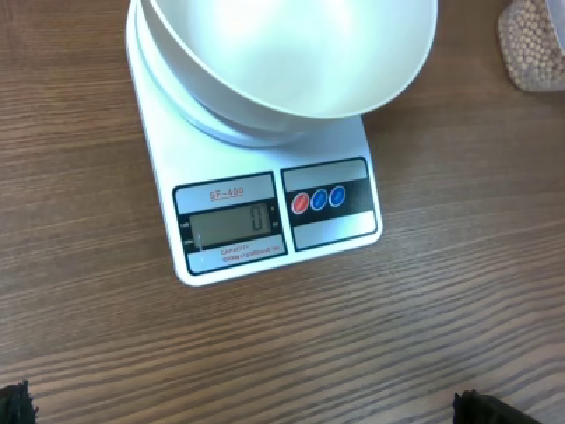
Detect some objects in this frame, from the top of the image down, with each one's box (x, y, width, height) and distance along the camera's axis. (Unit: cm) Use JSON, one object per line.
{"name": "white digital kitchen scale", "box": [126, 0, 256, 287], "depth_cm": 28.6}
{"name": "white bowl", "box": [141, 0, 297, 133], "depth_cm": 28.6}

